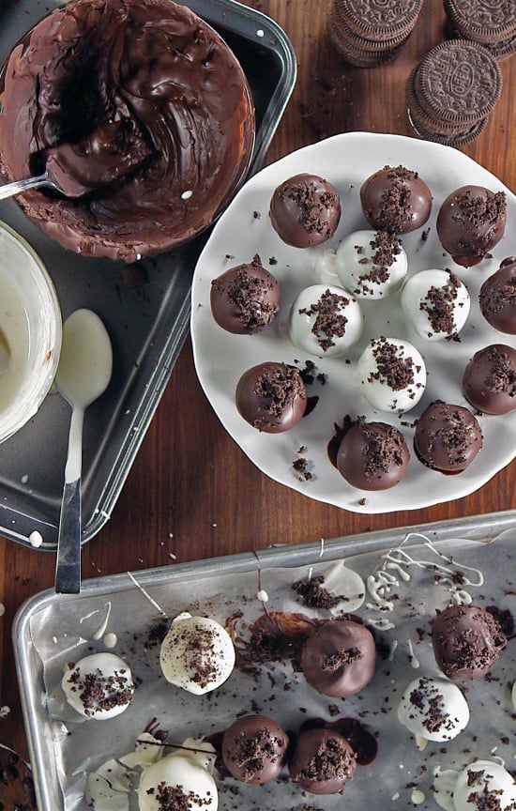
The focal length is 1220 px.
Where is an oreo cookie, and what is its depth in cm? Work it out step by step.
Pixel: (453, 92)
Edges: (430, 139), (478, 44)
Size in the image = √((478 - 430)² + (139 - 44)²) = 106 px
Physical size ≈ 5.3 cm
Depth = focal length · physical size / size in the image = 1220 · 5.3 / 106 = 61.0 cm
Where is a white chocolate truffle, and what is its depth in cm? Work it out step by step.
Pixel: (196, 654)
Edges: (185, 611), (207, 692)
Size in the image = √((207 - 185)² + (692 - 611)²) = 84 px
Physical size ≈ 4.3 cm
Depth = focal length · physical size / size in the image = 1220 · 4.3 / 84 = 62.5 cm
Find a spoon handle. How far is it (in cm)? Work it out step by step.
Pixel: (70, 512)
Edges: (67, 592), (76, 405)
Size in the image = √((76 - 67)² + (592 - 405)²) = 187 px
Physical size ≈ 9.2 cm
Depth = focal length · physical size / size in the image = 1220 · 9.2 / 187 = 60.0 cm
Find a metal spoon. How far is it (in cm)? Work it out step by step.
Pixel: (78, 393)
Edges: (64, 593), (86, 312)
Size in the image = √((86 - 64)² + (593 - 312)²) = 282 px
Physical size ≈ 14.2 cm
Depth = focal length · physical size / size in the image = 1220 · 14.2 / 282 = 61.4 cm
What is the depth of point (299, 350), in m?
0.610
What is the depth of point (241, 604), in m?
0.647
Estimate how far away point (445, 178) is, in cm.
60.4
